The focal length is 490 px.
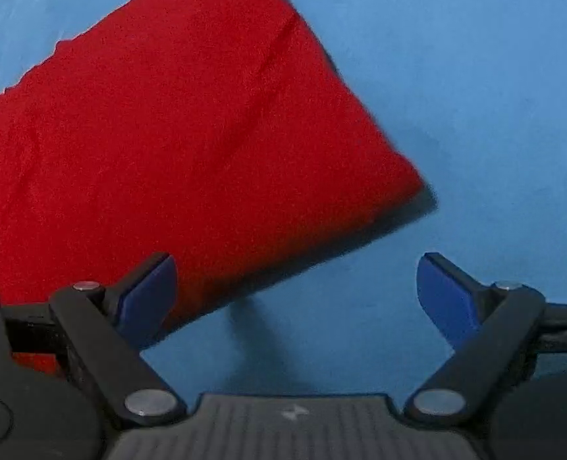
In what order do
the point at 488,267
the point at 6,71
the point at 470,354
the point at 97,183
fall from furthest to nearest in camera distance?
the point at 6,71
the point at 97,183
the point at 488,267
the point at 470,354

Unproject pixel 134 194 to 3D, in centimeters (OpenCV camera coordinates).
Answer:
(-7.3, -1.6, 23.5)

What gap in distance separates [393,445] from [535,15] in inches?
8.66

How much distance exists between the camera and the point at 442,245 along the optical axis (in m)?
0.17

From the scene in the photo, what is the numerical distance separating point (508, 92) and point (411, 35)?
0.199 feet

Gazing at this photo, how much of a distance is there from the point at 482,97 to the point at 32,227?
24.4 centimetres

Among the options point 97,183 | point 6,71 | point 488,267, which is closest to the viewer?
point 488,267

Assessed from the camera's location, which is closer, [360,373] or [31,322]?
[31,322]

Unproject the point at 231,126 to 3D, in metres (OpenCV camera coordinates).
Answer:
(-0.025, -0.049, 0.230)

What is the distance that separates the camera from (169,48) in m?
0.28

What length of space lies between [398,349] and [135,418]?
0.389 feet

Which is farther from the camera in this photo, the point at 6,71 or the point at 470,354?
the point at 6,71

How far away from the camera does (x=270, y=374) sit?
0.17 m

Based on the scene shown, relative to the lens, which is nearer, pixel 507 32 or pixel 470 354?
pixel 470 354

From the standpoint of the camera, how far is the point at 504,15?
20.6cm

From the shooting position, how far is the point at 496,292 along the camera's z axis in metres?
0.10

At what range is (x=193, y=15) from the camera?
0.28 m

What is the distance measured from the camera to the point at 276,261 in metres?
0.19

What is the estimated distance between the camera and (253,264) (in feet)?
0.64

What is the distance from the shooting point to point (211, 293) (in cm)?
19.9

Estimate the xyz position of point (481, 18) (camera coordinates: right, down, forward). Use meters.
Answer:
(0.097, -0.101, 0.210)

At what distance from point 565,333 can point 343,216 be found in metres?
0.11
